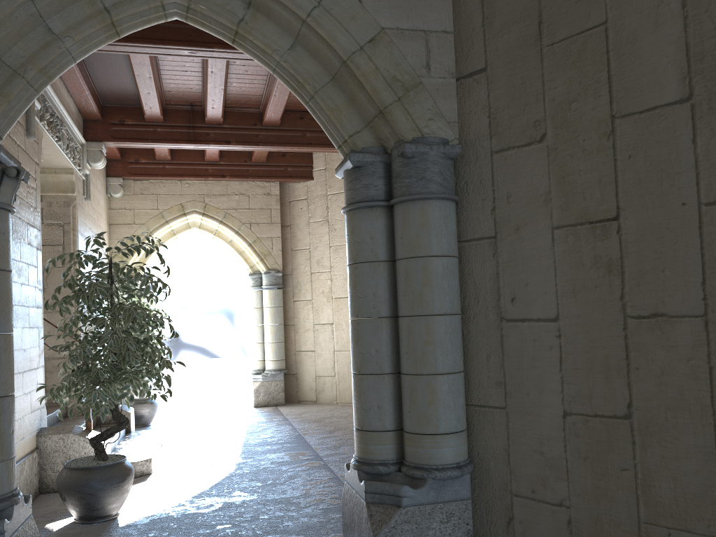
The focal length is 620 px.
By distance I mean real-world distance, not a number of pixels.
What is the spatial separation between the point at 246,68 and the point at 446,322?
396 cm

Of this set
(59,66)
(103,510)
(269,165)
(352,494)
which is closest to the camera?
(59,66)

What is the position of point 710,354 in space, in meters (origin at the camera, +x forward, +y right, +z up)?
(1.90, 1.08, -0.18)

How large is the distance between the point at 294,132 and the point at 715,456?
5.53 m

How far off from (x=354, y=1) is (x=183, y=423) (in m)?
5.47

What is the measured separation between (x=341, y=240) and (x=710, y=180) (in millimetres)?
6193

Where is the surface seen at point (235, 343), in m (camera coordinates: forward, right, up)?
(9.79, -1.93, -0.73)

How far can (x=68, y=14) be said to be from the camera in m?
2.33

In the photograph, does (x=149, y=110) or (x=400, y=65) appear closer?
(x=400, y=65)

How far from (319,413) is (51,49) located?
214 inches

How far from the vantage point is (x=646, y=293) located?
80.2 inches

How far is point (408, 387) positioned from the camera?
2470mm

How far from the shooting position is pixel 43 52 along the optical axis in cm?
230

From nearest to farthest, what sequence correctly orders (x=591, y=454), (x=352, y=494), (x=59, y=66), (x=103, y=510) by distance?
(x=591, y=454)
(x=59, y=66)
(x=352, y=494)
(x=103, y=510)

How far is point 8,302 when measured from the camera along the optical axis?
231cm

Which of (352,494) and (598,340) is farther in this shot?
(352,494)

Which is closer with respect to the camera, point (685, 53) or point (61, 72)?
point (685, 53)

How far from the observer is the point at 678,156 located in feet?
6.44

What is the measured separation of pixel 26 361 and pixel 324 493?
2051 mm

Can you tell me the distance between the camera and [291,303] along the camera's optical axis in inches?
328

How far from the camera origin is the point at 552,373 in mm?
2289

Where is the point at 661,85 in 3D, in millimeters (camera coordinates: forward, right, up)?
(2000, 981, 684)

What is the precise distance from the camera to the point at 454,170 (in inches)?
103
